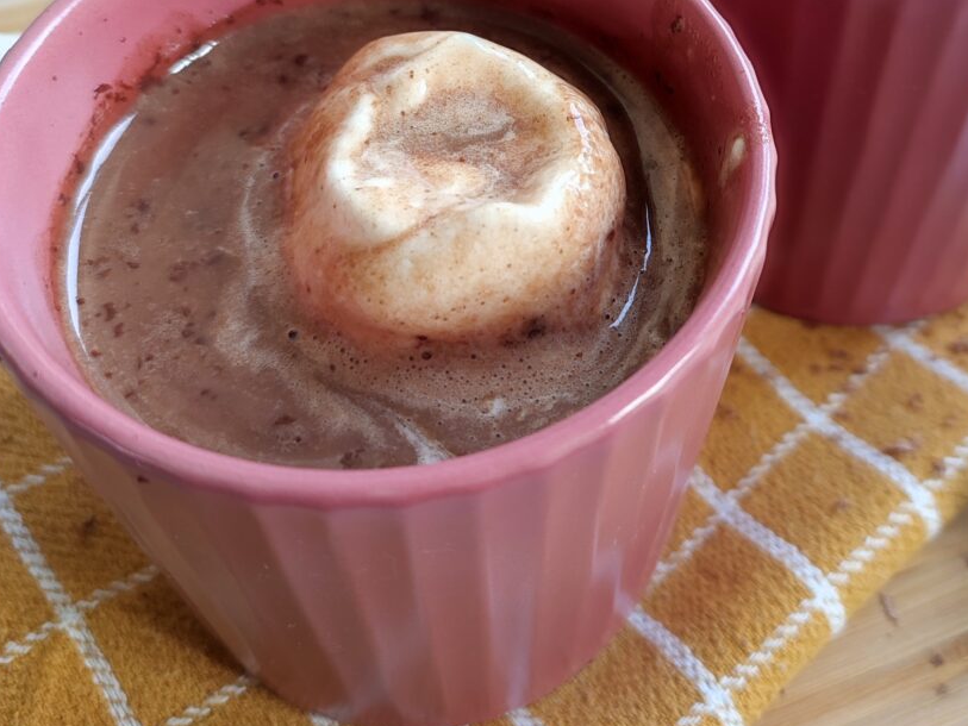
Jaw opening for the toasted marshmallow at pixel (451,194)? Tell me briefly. Best guess: 0.034 m.
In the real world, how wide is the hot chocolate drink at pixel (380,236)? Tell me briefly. Just about 0.072 m.
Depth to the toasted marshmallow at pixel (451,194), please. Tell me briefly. Roughly 0.217 m from the viewpoint.
